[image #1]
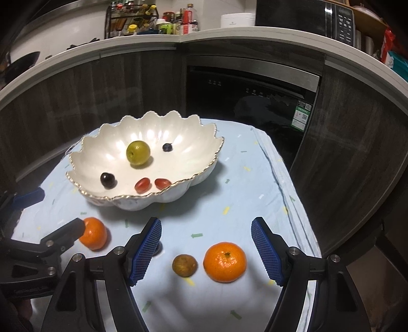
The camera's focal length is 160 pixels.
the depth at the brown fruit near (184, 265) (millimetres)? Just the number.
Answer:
143
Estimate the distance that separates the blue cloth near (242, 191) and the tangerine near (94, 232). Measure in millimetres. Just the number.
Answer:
229
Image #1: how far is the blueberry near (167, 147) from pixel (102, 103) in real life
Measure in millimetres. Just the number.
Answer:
460
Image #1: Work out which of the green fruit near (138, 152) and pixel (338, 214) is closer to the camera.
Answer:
green fruit near (138, 152)
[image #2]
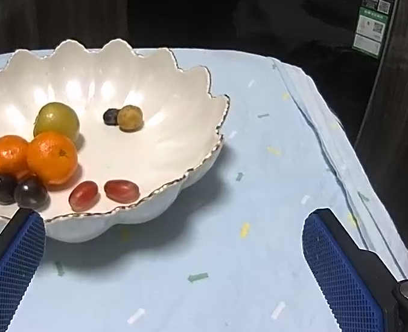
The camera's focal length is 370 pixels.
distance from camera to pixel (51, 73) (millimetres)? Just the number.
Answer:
401
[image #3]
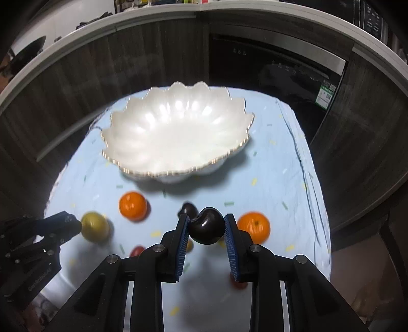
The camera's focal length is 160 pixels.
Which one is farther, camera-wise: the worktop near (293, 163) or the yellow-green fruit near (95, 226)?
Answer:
worktop
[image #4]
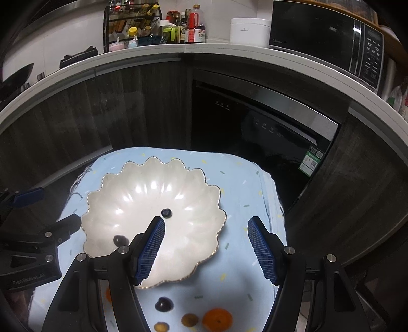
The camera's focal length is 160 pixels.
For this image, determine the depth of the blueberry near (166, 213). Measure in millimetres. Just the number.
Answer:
311
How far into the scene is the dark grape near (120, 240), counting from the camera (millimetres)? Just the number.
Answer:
248
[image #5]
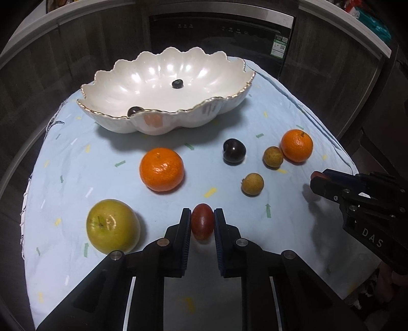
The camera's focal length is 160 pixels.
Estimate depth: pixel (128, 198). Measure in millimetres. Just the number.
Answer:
151
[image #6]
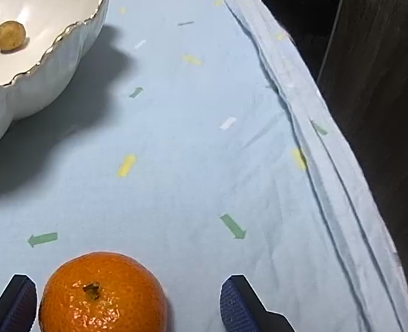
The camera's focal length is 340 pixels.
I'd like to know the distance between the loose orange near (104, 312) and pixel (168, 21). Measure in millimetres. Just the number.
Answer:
263
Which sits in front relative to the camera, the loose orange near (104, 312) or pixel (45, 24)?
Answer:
loose orange near (104, 312)
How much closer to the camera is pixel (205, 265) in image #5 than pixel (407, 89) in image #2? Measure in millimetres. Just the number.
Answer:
344
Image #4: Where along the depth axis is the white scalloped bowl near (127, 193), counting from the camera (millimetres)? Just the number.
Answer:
338
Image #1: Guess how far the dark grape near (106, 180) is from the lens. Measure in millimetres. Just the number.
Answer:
225
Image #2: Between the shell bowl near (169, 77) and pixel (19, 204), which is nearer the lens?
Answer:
pixel (19, 204)
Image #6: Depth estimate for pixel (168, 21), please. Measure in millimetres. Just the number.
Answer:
290
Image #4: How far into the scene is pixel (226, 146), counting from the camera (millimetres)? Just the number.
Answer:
622
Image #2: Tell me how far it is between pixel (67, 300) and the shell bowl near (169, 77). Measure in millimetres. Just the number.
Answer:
252
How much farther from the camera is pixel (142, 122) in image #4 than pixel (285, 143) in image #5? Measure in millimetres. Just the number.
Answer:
443
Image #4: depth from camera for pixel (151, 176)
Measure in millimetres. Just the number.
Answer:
361
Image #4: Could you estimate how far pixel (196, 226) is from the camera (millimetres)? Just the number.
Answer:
302
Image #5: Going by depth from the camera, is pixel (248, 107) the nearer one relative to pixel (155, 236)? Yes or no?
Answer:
no
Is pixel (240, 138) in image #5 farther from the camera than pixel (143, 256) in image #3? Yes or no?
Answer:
yes
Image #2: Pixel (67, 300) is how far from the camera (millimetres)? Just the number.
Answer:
237
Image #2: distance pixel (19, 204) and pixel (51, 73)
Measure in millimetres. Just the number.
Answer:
189
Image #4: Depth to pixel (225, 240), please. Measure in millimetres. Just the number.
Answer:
294
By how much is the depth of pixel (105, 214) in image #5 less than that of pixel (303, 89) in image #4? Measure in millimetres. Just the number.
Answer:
181
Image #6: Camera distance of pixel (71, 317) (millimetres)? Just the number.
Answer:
94
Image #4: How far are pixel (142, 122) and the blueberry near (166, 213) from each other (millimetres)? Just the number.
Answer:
482
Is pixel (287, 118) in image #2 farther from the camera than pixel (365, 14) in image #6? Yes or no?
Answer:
yes
